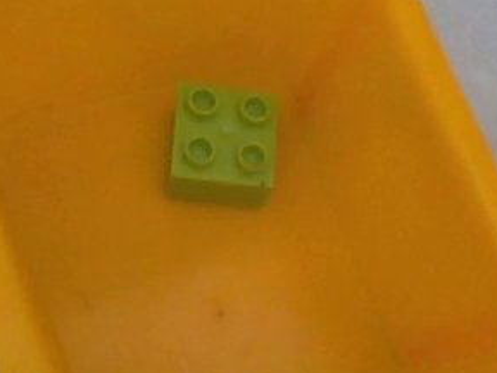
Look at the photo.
### Suppose a camera move to centre the orange bin at pixel (380, 311) is too large. Which side of centre will the orange bin at pixel (380, 311) end up on, right or left?
left

### Would the orange bin at pixel (380, 311) get closer to the centre if the camera's view shifted right?
yes

